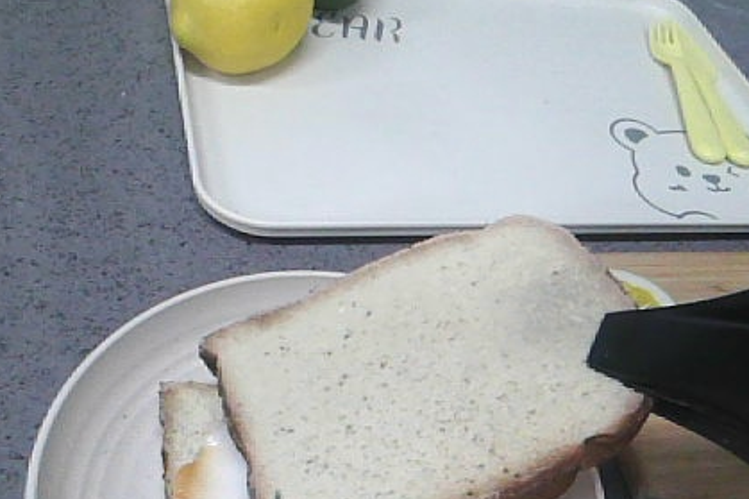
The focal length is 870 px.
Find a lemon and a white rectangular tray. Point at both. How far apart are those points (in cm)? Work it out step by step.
Lemon: at (238, 18), depth: about 44.5 cm
White rectangular tray: at (469, 99), depth: about 52.6 cm
Offset across the image: about 11.9 cm
Depth offset = 52.6 - 44.5 = 8.1 cm
Distance = sqrt(offset across the image^2 + depth offset^2) = sqrt(11.9^2 + 8.1^2) = 14.4 cm
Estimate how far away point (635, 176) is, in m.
0.515
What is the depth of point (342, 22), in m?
0.548
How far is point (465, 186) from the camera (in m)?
0.469
